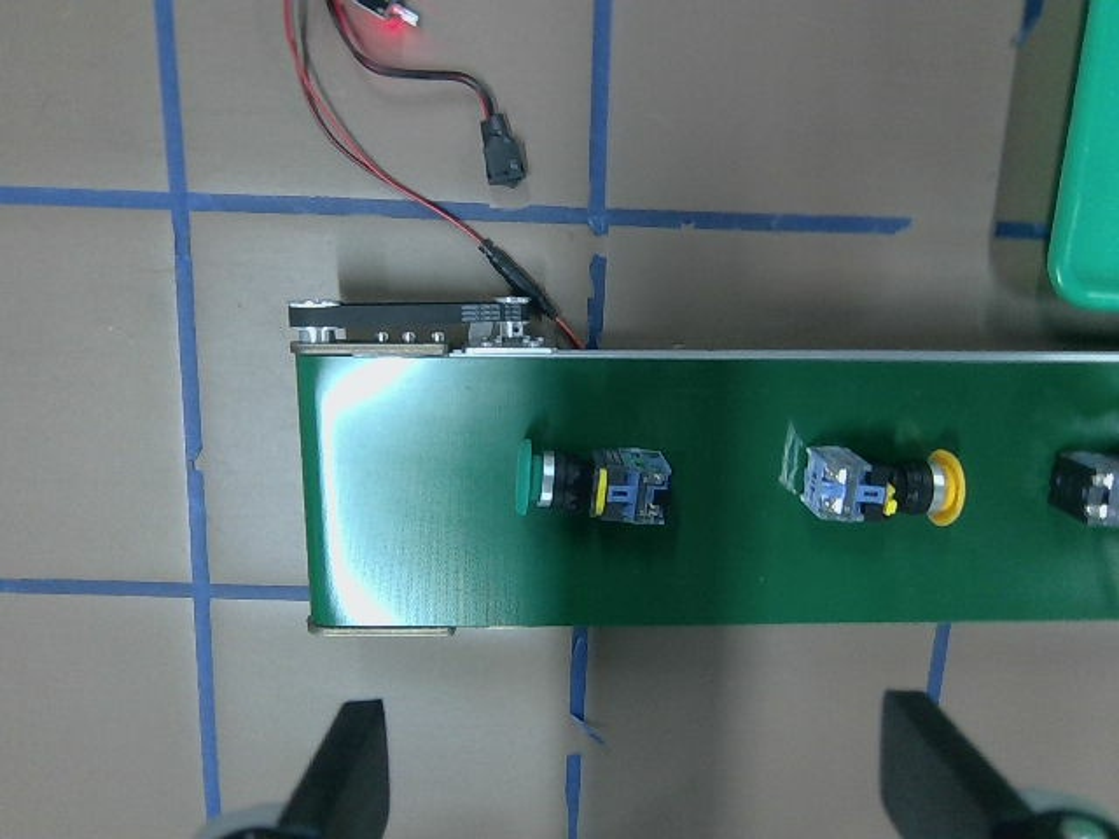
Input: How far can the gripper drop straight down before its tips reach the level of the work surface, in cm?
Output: 34.3 centimetres
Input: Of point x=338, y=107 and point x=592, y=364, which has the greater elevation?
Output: Point x=592, y=364
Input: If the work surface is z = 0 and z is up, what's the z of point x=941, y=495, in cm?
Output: 9.2 centimetres
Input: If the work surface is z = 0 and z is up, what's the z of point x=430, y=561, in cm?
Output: 7.6 centimetres
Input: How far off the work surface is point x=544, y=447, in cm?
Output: 7.5 centimetres
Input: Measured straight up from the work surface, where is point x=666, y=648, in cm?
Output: 0.0 centimetres
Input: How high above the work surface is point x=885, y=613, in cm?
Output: 7.4 centimetres
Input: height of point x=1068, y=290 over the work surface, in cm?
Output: 2.4 centimetres
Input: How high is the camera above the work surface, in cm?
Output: 48.7 centimetres
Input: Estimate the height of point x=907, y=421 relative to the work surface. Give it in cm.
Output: 7.4 centimetres
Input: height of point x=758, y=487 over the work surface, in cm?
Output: 7.5 centimetres
